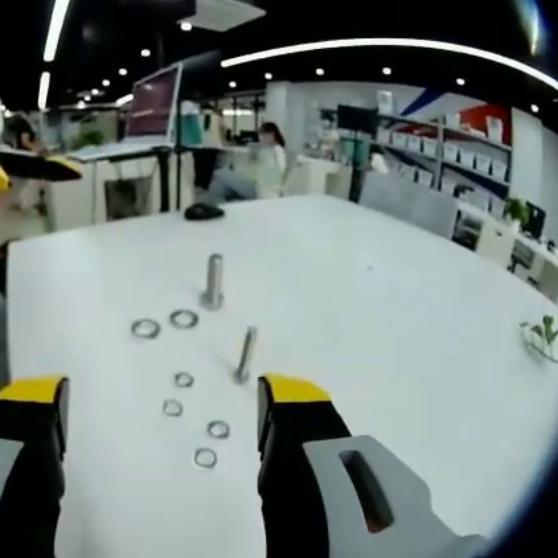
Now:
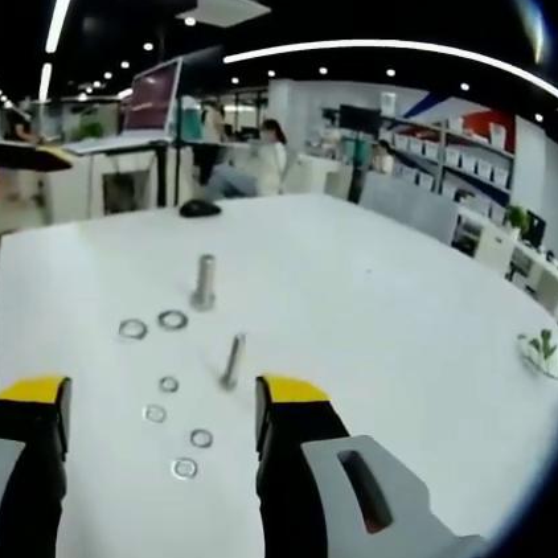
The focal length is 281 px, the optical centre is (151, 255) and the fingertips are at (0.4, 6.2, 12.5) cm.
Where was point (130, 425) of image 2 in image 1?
[147, 419]
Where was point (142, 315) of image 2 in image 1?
[154, 315]
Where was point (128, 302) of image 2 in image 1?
[139, 303]
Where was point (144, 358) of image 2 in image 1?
[158, 356]
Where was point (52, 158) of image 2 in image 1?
[60, 166]
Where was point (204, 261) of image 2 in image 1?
[213, 260]
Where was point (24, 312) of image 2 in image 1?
[36, 316]
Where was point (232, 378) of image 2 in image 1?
[244, 372]
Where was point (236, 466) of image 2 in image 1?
[246, 459]
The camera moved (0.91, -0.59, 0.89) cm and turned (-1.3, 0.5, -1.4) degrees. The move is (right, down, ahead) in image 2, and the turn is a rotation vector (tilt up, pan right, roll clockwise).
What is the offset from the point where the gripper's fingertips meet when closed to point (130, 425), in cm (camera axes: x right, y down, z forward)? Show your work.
Match in image 1: (147, 419)
Lens distortion: too large to triangulate
Estimated depth ≈ 19.5 cm
Right of the camera ≈ -1.7 cm
Down from the camera ≈ 13.6 cm
From the fingertips = (right, down, depth) − fingertips = (-1.7, 13.6, 19.5) − (0.4, 6.2, 12.5) = (-2.1, 7.4, 7.0) cm
Between the fingers? no
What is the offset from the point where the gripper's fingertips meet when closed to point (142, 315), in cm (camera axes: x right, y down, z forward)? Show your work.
Match in image 1: (154, 315)
Lens distortion: small
With the camera's turn undone = (154, 315) rotated by (1.3, -0.5, 1.4) degrees = (150, 308)
Shift in x = 150 − 142 = 8 px, too small to triangulate
Estimated depth ≈ 32.9 cm
Right of the camera = (x − centre x) × depth / focal length = (142 − 151) × 32.9 / 281 = -1.1 cm
Down from the camera = (y − centre y) × depth / focal length = (315 − 255) × 32.9 / 281 = 7.0 cm
From the fingertips = (right, down, depth) − fingertips = (-1.1, 7.0, 32.9) − (0.4, 6.2, 12.5) = (-1.5, 0.8, 20.4) cm
Between the fingers? no
